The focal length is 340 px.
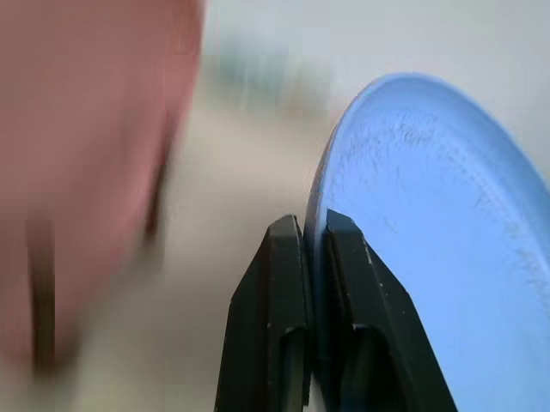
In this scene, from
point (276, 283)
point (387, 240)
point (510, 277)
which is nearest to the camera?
point (276, 283)

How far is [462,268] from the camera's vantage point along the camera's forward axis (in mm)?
166

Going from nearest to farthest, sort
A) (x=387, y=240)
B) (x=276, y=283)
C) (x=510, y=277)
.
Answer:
(x=276, y=283)
(x=387, y=240)
(x=510, y=277)

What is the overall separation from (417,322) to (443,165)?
0.450 feet

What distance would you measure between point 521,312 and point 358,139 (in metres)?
0.13

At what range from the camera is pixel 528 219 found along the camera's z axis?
20.1 cm

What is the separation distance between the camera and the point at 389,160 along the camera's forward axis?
15.0 cm

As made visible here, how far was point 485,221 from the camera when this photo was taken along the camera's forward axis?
18.8 centimetres

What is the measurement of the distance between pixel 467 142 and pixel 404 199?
74mm

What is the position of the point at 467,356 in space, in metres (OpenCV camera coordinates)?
(0.082, 0.063, 0.140)

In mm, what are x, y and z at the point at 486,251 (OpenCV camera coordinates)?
(117, 25, 182)

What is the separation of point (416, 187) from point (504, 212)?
0.273 ft

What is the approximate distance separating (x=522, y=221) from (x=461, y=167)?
57mm

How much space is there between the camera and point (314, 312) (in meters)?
0.07

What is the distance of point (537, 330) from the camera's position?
17.4 cm

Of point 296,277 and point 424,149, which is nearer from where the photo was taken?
point 296,277

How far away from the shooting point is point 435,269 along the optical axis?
150 mm

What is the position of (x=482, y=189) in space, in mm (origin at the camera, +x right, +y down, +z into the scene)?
(122, -9, 194)

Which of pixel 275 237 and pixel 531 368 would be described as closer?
pixel 275 237

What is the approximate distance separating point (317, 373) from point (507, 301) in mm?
158

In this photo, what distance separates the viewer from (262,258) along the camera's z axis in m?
0.07

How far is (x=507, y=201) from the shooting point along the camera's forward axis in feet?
0.66

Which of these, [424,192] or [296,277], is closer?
[296,277]
